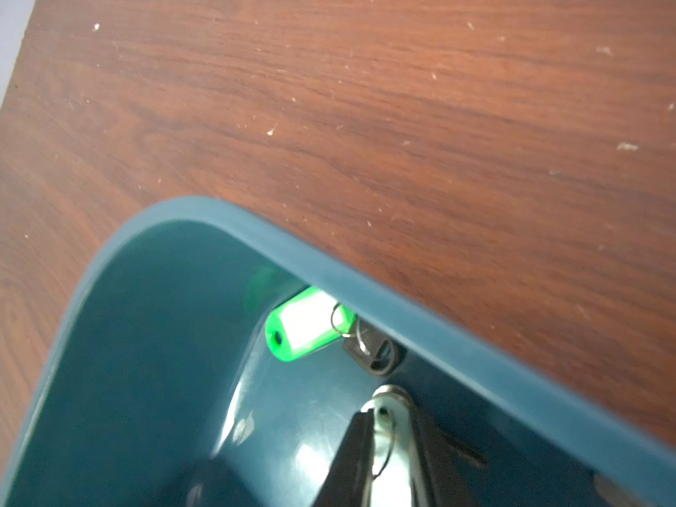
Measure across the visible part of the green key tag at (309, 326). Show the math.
Actual size ≈ 2.1 cm
Edges: (292, 298), (321, 346)
Size in the image = √((321 − 292)² + (346 − 298)²) = 56 px
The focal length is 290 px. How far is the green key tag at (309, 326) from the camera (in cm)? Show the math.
Distance from the camera = focal length × actual size ÷ size in the image = 290 × 2.1 ÷ 56 = 10.9 cm
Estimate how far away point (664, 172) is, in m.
0.090
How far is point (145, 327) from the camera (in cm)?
9.2
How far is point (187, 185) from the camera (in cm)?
17.4
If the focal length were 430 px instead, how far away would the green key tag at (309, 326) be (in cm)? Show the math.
Distance from the camera = focal length × actual size ÷ size in the image = 430 × 2.1 ÷ 56 = 16.1 cm
